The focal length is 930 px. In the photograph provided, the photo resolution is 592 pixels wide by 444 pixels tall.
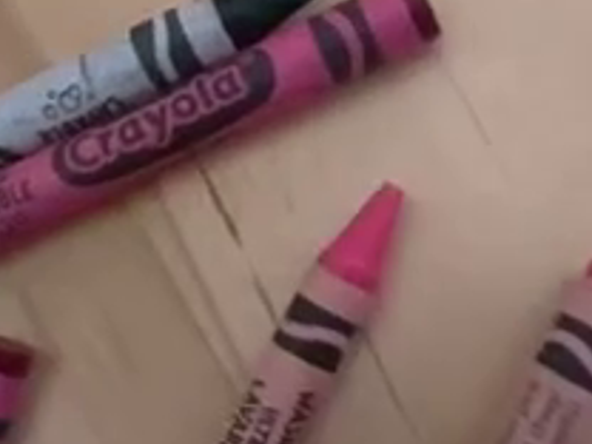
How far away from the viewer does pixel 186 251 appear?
0.112 meters

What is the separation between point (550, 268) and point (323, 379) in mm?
28

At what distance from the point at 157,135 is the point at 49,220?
0.055 ft

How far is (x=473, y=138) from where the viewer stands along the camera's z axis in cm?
10.5

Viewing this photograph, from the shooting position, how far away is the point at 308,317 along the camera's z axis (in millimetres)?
103

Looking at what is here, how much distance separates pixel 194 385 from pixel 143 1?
4.6cm

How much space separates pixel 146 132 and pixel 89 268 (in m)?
0.019

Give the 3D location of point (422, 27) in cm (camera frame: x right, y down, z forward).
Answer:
(1.4, -2.1, 10.4)

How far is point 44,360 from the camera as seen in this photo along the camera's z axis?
115 mm

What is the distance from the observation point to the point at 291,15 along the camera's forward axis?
110 millimetres

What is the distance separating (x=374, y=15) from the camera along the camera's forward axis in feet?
0.339

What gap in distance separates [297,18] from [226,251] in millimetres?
28

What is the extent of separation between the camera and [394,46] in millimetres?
105

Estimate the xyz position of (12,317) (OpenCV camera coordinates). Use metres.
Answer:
(-0.034, 0.012, 0.116)

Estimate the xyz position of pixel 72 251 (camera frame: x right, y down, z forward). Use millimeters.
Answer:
(-26, 4, 115)

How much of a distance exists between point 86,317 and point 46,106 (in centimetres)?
2.5

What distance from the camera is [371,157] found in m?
0.108

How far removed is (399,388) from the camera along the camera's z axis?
0.341 ft
